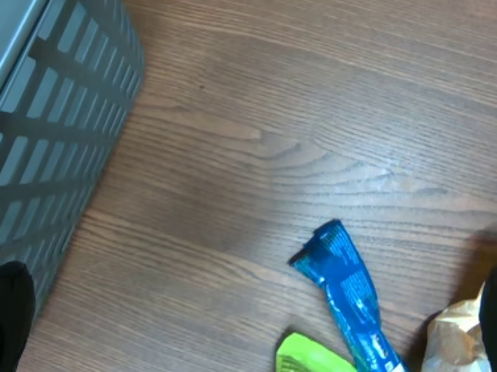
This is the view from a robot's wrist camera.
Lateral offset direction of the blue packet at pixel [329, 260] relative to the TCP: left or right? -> right
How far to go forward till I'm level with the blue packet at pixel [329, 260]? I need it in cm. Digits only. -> 22
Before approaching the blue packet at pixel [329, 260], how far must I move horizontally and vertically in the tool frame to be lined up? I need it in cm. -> right: 7; down: 19
